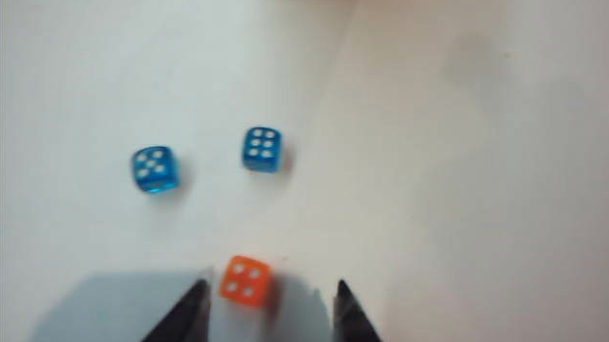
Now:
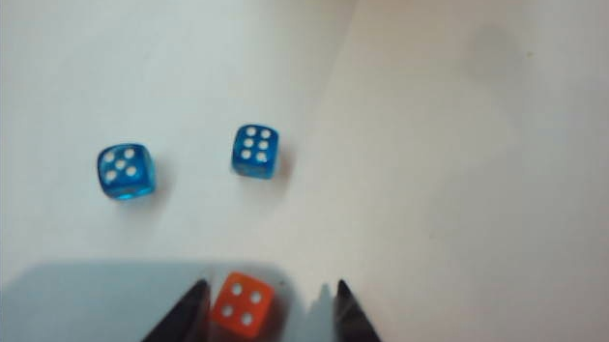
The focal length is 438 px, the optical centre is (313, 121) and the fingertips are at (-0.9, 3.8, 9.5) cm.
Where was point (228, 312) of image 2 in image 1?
[232, 287]
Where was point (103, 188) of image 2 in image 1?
[137, 183]
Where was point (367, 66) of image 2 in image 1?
[360, 74]
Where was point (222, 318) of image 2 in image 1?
[227, 292]
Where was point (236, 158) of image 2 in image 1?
[245, 156]
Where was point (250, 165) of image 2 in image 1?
[257, 161]
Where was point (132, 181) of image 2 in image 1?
[160, 177]
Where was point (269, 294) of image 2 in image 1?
[266, 270]
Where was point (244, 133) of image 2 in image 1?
[251, 134]
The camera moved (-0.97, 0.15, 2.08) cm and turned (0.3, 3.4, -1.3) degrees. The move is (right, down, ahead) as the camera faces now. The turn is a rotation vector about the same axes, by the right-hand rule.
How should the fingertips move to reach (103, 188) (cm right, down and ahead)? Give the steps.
Same point in image 1: (137, 183)
Lens distortion: small
Corrected for the turn = (137, 183) rotated by (-0.3, -3.4, 1.3) degrees = (104, 183)
Shift in y = 183 - 188 = -5 px, too small to triangulate
Estimated depth ~ 11.1 cm
Right of the camera = (x - centre x) * depth / focal length = (103 - 313) * 11.1 / 438 = -5.3 cm
Down from the camera = (y - centre y) * depth / focal length = (188 - 121) * 11.1 / 438 = 1.7 cm
From the fingertips = (right, down, depth) - fingertips = (-5.3, 1.7, 11.1) - (-0.9, 3.8, 9.5) = (-4.4, -2.1, 1.6) cm
Between the fingers? no
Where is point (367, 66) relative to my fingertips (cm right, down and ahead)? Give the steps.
Same point in image 1: (360, 74)
Lens distortion: small
Corrected for the turn = (360, 74) rotated by (-0.3, -3.4, 1.3) degrees = (335, 77)
Shift in x = 335 - 367 = -32 px
Pixels from centre = 335 - 313 = 22 px
Depth = (focal length * move right - pixels from centre * move ahead) / shift = (438 * (-0.97) - 22 * 2.08) / (-32) = (-424.86 - 45.76) / (-32) = -470.62 / (-32) = 14.7 cm
Right of the camera = (x - centre x) * depth / focal length = (367 - 313) * 14.7 / 438 = 1.8 cm
Down from the camera = (y - centre y) * depth / focal length = (66 - 121) * 14.7 / 438 = -1.8 cm
From the fingertips = (right, down, depth) - fingertips = (1.8, -1.8, 14.7) - (-0.9, 3.8, 9.5) = (2.7, -5.6, 5.2) cm
Between the fingers? no
